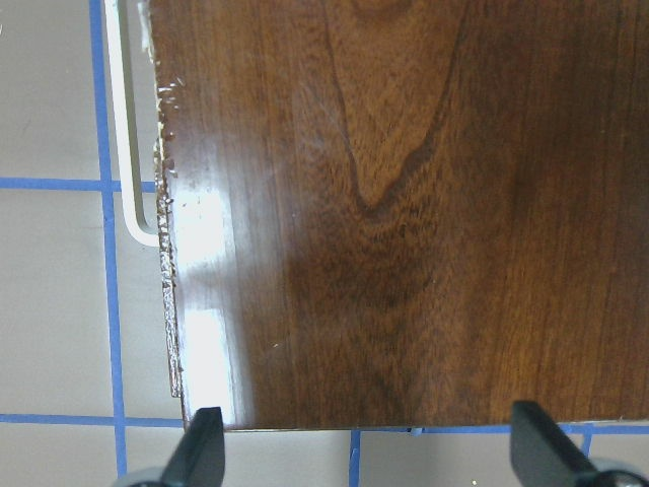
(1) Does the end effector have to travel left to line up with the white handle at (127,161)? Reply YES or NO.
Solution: YES
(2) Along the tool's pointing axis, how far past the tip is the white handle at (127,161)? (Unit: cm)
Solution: 12.7 centimeters
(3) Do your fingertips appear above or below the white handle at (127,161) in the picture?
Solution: Below
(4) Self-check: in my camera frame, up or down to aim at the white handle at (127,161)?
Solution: Up
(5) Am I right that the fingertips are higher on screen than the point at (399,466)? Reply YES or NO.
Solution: YES
